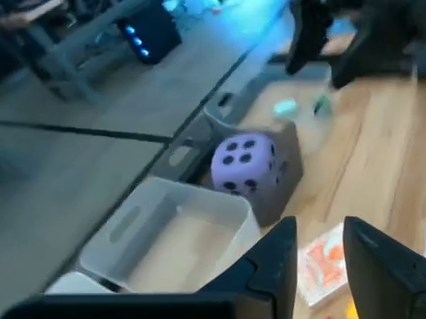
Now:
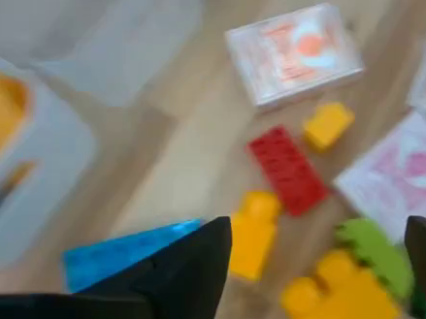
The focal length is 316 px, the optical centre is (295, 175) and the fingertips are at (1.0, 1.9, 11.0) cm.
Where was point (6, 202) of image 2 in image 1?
out of view
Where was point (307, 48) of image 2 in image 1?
[336, 255]
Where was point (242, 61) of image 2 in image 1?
[298, 278]
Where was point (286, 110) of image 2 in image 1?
[332, 305]
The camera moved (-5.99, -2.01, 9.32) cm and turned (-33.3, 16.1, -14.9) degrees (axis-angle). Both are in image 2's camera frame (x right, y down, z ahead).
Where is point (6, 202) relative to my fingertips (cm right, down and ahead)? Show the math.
In image 1: out of view, so can't triangulate
Depth ≈ 17.5 cm
Right of the camera ≈ -16.3 cm
Down from the camera ≈ 1.5 cm
Offset = (right, down, depth) - fingertips = (-16.3, 1.5, 17.5) - (1.0, 1.9, 11.0) = (-17.3, -0.4, 6.5) cm
Between the fingers? no
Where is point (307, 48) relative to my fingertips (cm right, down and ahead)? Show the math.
In image 1: (336, 255)
Lens distortion: small
With the camera's turn undone = (336, 255) rotated by (33.3, -16.1, 14.9) degrees = (247, 62)
Parallax in x = 247 - 307 = -60 px
Pixels from centre = 247 - 295 = -48 px
Depth = (focal length * move right - pixels from centre * move ahead) / parallax = (316 * (-5.99) - (-48) * 9.32) / (-60) = (-1892.84 - (-447.36)) / (-60) = -1445.48 / (-60) = 24.1 cm
Right of the camera = (x - centre x) * depth / focal length = (307 - 295) * 24.1 / 316 = 0.9 cm
Down from the camera = (y - centre y) * depth / focal length = (48 - 175) * 24.1 / 316 = -9.7 cm
Offset = (right, down, depth) - fingertips = (0.9, -9.7, 24.1) - (1.0, 1.9, 11.0) = (-0.1, -11.6, 13.1) cm
Between the fingers? no
